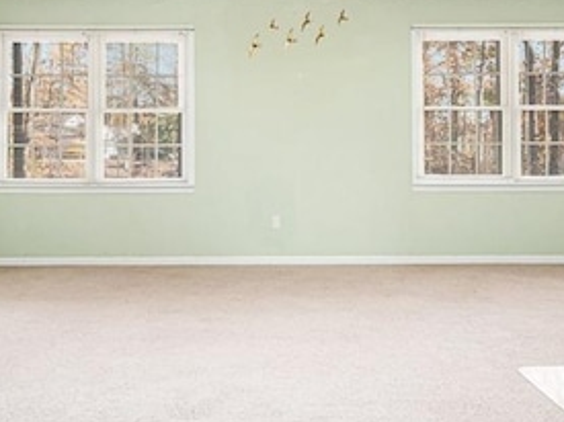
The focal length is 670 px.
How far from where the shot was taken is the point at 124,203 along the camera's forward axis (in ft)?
21.3

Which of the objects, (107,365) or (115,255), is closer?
(107,365)

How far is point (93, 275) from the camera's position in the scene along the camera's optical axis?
583 cm

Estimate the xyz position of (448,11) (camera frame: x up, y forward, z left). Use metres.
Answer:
(1.92, 6.36, -1.59)

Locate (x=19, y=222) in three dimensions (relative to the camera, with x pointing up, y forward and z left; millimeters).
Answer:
(-103, 6509, 2520)

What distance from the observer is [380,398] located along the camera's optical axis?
260 centimetres

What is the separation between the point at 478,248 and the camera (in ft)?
21.1

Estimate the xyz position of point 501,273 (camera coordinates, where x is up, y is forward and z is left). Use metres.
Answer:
(-0.53, 5.77, -1.89)

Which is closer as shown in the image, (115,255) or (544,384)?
(544,384)

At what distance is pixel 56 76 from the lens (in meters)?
6.55

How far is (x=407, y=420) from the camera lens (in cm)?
236

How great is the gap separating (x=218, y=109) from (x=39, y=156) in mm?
1811

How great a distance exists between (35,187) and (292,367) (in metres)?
4.30

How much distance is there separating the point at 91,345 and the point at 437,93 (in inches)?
169

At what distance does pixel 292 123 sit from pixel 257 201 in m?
0.82

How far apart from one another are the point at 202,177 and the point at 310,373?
3.76 m

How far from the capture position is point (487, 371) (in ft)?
9.64

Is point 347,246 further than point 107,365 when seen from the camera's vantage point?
Yes

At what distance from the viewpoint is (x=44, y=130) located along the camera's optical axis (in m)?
6.57

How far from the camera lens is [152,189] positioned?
6469mm

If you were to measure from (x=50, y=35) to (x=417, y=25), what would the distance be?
11.6ft
